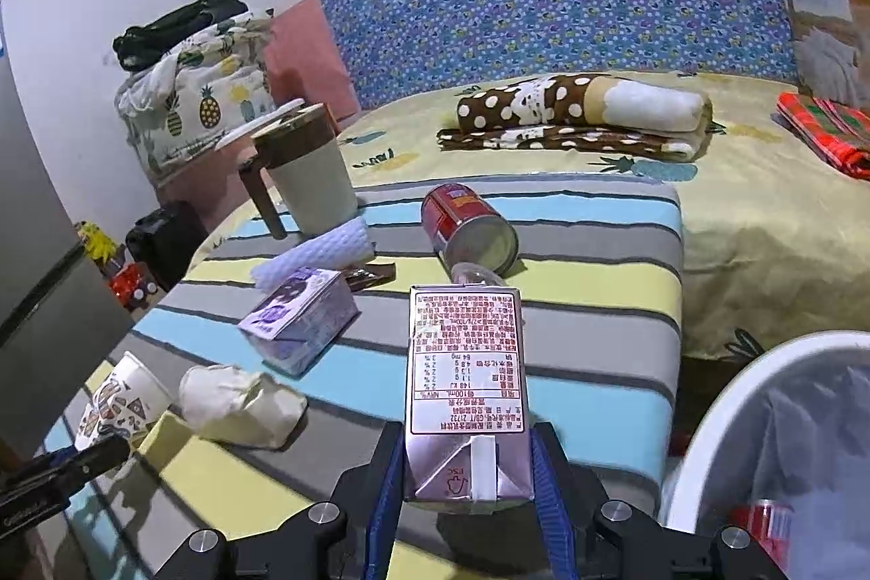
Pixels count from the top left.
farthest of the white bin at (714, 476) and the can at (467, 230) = can
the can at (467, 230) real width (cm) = 5
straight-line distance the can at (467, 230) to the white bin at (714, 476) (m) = 0.20
